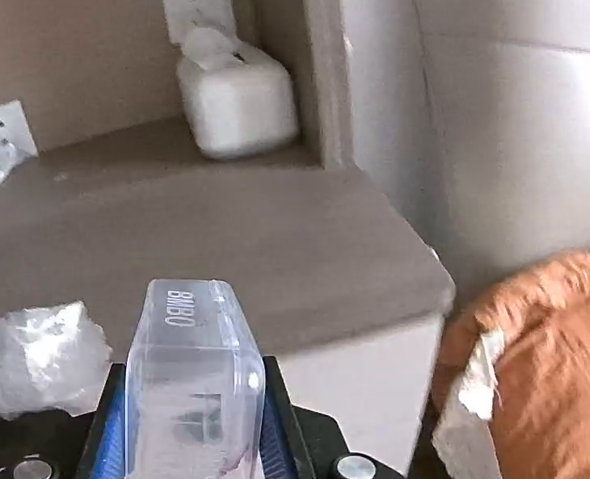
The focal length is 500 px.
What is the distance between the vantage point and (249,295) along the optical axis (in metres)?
0.343

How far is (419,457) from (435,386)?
0.829 ft

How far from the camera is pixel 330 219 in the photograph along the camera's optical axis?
0.409m

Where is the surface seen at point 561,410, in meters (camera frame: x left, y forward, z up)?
(-0.337, 0.521, -0.199)

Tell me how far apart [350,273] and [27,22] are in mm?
481

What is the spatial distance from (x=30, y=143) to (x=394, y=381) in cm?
52.8

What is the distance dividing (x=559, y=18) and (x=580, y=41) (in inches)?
1.90

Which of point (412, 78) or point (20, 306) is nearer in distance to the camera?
point (20, 306)

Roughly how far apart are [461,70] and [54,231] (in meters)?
0.480

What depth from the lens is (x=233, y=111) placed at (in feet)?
1.551

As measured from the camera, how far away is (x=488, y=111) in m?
0.545

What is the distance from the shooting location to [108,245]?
1.316ft

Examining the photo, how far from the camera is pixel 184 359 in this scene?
0.107m

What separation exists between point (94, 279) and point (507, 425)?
49.7cm

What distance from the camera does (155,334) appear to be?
11.4cm

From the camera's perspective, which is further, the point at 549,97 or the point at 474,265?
the point at 474,265

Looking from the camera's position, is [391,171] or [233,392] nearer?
[233,392]

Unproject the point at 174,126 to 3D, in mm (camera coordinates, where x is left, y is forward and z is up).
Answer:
(149, 601, 144)

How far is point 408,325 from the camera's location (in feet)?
1.051

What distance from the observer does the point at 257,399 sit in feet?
0.338

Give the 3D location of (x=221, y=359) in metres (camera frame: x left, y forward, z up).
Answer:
(0.016, 0.108, -0.027)

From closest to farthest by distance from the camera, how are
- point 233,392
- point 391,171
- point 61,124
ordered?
point 233,392
point 61,124
point 391,171

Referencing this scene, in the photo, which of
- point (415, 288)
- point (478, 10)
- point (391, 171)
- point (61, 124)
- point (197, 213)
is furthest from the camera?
point (391, 171)
